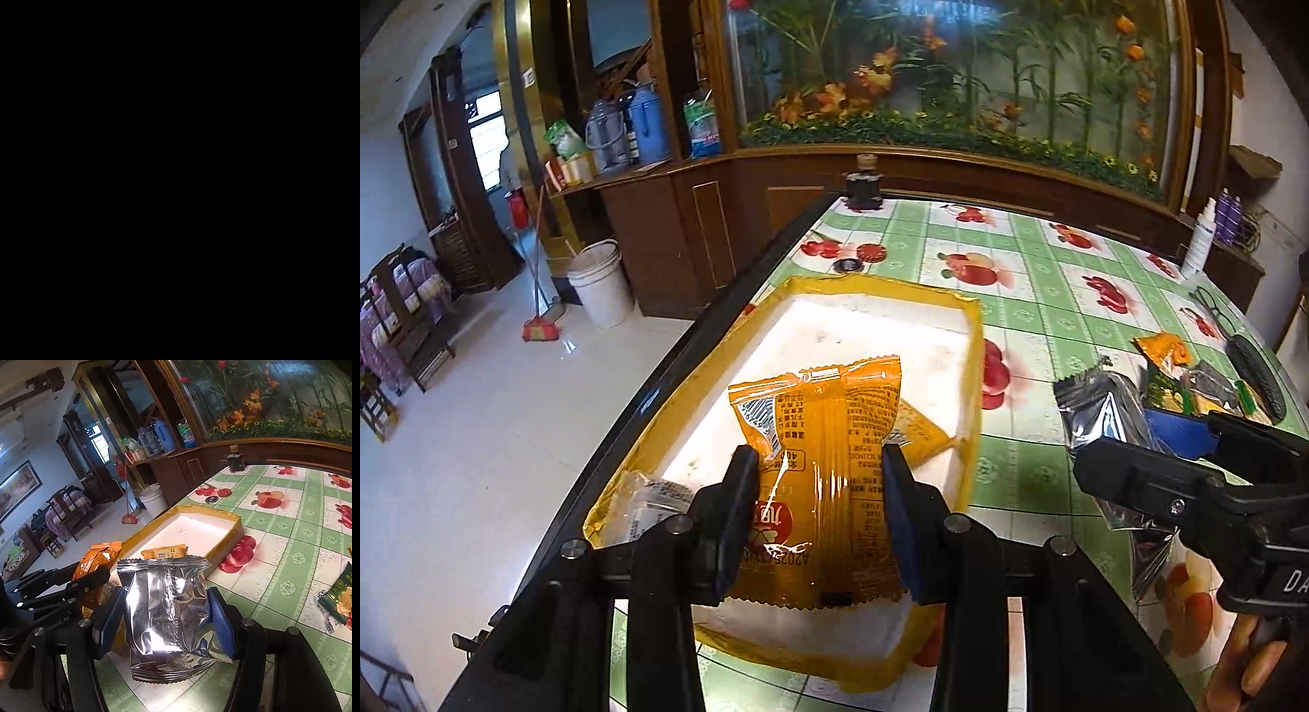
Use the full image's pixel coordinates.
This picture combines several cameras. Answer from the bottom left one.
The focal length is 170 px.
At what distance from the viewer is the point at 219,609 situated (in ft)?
0.282

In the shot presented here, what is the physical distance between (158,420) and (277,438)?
44.73 inches

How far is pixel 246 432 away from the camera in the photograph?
1.003 m

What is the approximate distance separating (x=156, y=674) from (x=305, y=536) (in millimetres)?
298

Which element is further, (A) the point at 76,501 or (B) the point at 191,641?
(A) the point at 76,501

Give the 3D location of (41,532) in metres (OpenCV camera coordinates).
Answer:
(-3.543, -0.163, 3.347)

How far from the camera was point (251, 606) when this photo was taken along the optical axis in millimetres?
187

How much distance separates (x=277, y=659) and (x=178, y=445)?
1.669 metres

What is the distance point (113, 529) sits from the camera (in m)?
2.440

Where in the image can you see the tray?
(226, 533)

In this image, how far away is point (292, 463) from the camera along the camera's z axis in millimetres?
873

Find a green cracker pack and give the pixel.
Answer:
[342,594]

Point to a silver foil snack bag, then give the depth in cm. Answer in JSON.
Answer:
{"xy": [169, 604], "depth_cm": 9.3}

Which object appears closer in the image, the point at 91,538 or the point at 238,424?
the point at 238,424

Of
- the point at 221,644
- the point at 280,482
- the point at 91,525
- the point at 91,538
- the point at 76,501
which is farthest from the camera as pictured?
the point at 91,525

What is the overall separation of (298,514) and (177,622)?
1.072 ft

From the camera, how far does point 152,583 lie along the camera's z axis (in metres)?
0.102

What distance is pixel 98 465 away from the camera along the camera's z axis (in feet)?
10.619

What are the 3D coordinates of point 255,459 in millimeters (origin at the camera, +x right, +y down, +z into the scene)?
(606, -582, 1064)

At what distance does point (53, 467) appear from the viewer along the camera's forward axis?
3579 millimetres
